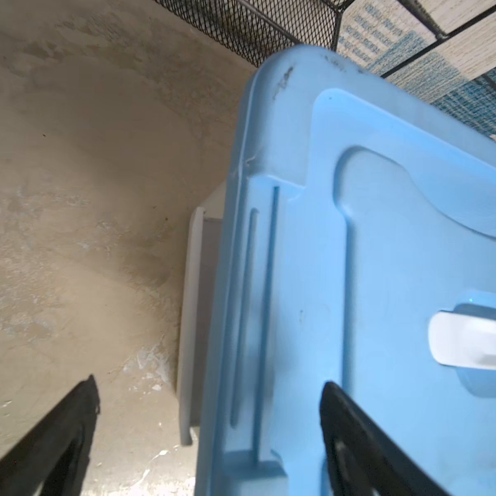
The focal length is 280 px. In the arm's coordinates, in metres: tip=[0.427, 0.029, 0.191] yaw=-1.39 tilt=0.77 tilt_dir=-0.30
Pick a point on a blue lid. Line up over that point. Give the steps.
Blue lid: pixel (391, 221)
Where the gripper would land: (125, 338)
Offset right in the image: about 0.103 m
Offset up in the image: about 0.069 m
Image right, in the arm's axes = (cos(yaw), sin(yaw)) = (cos(-1.39), sin(-1.39)) = (0.180, -0.984)
Image up, in the arm's axes = (-sin(yaw), cos(yaw)) = (0.984, 0.180)
Move = offset right * image right + offset up * image up = 0.103 * (0.180, -0.984) + 0.069 * (0.984, 0.180) = (0.086, -0.089) m
Target = tip + move = (0.427, 0.029) + (0.086, -0.089) = (0.513, -0.060) m
Length of the move = sqrt(0.086^2 + (-0.089)^2) = 0.124 m
Lined up to begin with (within 0.02 m)? 0.124 >= 0.02, so no
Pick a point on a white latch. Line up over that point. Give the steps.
White latch: pixel (468, 342)
Where the gripper would land: (125, 338)
Offset right in the image: about 0.159 m
Offset up in the image: about 0.009 m
Image right, in the arm's axes = (cos(yaw), sin(yaw)) = (cos(-1.39), sin(-1.39)) = (0.180, -0.984)
Image up, in the arm's axes = (-sin(yaw), cos(yaw)) = (0.984, 0.180)
Move = offset right * image right + offset up * image up = 0.159 * (0.180, -0.984) + 0.009 * (0.984, 0.180) = (0.037, -0.155) m
Target = tip + move = (0.427, 0.029) + (0.037, -0.155) = (0.464, -0.126) m
Length of the move = sqrt(0.037^2 + (-0.155)^2) = 0.159 m
Lined up to begin with (within 0.02 m)? 0.159 >= 0.02, so no
